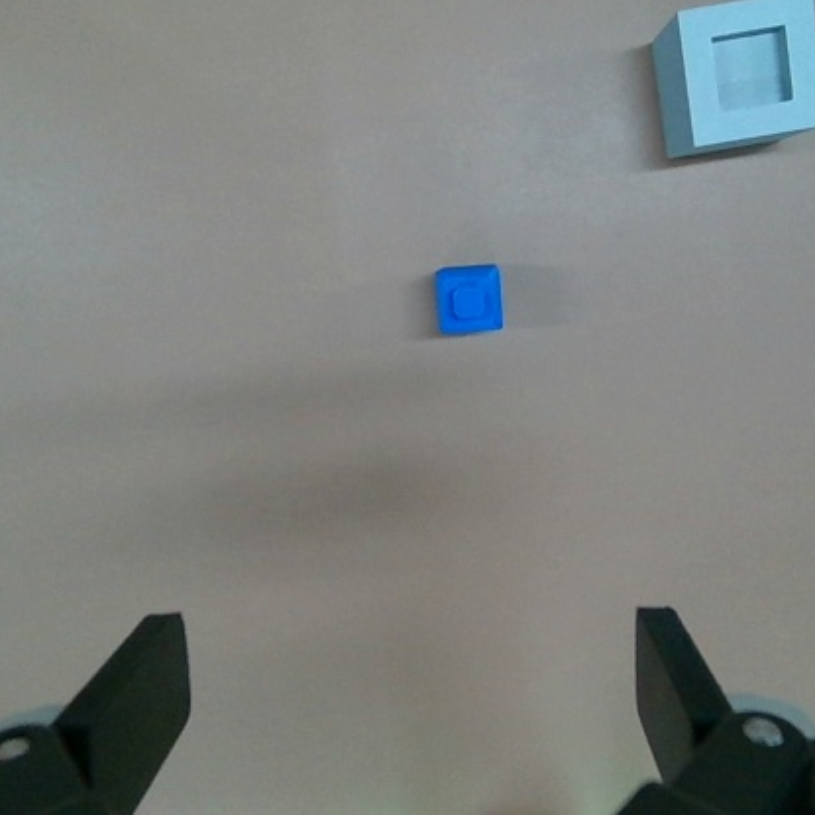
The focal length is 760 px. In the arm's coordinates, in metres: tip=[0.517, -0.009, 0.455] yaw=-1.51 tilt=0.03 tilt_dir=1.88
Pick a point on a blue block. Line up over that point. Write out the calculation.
Blue block: at (470, 297)
Where the gripper would land: (475, 332)
Gap right in the picture ≈ -0.002 m
Gap up in the picture ≈ 0.034 m
Picture right, in the arm's axes = (cos(yaw), sin(yaw)) = (cos(-1.51), sin(-1.51)) = (0.061, -0.998)
Picture up, in the arm's axes = (-sin(yaw), cos(yaw)) = (0.998, 0.061)
Move = gap right · picture right + gap up · picture up = -0.002 · (0.061, -0.998) + 0.034 · (0.998, 0.061) = (0.034, 0.004) m
Target = tip + move = (0.517, -0.009) + (0.034, 0.004) = (0.551, -0.005) m
Length of the move = √(0.034² + 0.004²) = 0.034 m
Lined up before moving (within 0.02 m)? 0.034 ≥ 0.02, so no
